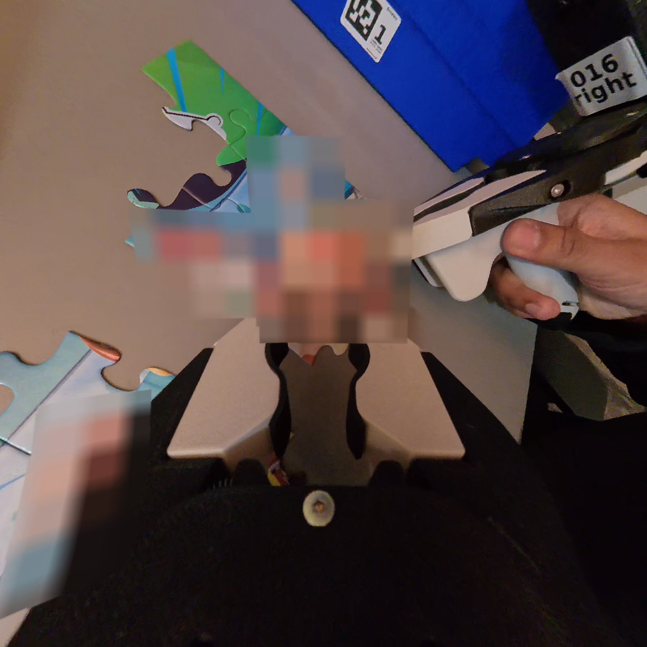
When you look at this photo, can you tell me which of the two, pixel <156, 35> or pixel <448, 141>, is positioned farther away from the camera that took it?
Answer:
pixel <448, 141>
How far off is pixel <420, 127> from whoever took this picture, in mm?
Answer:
242
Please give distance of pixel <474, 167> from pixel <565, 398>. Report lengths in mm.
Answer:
322
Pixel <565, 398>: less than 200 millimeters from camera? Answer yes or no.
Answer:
no
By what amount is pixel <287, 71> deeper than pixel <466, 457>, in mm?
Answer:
137
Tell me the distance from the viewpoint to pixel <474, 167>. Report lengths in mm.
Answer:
279
